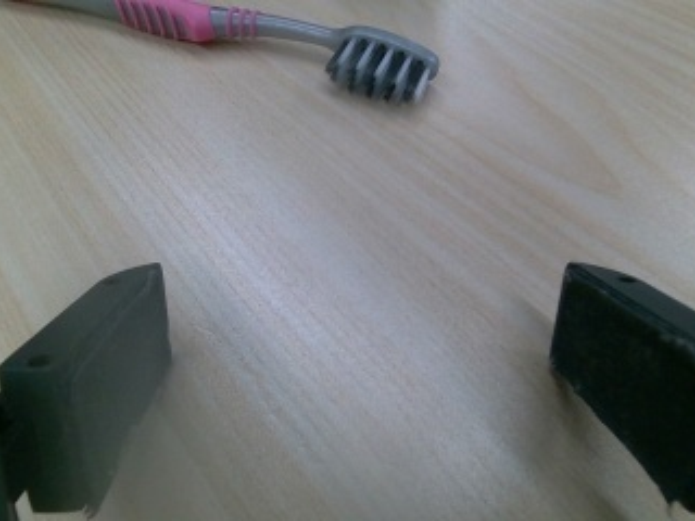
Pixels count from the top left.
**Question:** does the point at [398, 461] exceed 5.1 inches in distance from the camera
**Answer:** No.

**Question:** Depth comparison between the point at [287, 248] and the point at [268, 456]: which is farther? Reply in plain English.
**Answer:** I think the point at [287, 248].

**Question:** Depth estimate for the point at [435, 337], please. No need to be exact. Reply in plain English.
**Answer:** Its depth is about 4 inches.

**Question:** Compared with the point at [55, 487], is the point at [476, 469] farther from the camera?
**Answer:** Yes.

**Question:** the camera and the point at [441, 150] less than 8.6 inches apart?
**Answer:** Yes.

